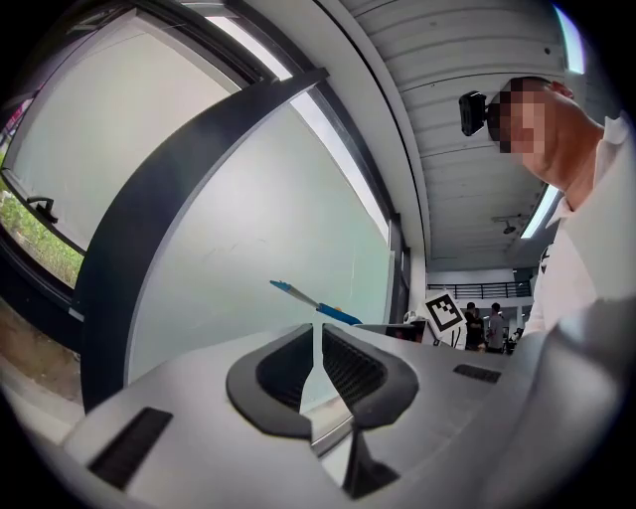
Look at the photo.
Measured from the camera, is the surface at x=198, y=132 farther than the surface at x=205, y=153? no
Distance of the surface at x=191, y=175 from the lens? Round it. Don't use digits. twenty-three centimetres
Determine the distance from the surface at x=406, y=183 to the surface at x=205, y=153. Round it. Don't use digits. one hundred seventy centimetres
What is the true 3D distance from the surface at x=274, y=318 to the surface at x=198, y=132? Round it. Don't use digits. fifty centimetres
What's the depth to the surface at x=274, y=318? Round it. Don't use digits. forty-three centimetres
